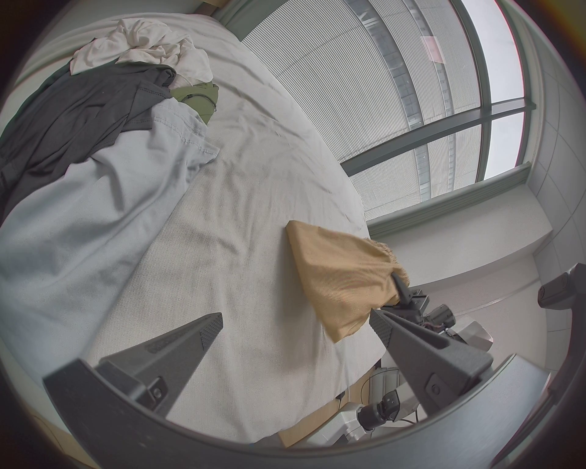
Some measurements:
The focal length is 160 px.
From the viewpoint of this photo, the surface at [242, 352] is 7 inches away.
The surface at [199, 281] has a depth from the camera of 7 inches.
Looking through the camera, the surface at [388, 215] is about 68 inches away.
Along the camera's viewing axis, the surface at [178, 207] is 7 inches out.
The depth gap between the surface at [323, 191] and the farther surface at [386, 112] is 12 inches.
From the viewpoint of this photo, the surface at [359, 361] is 19 inches away.
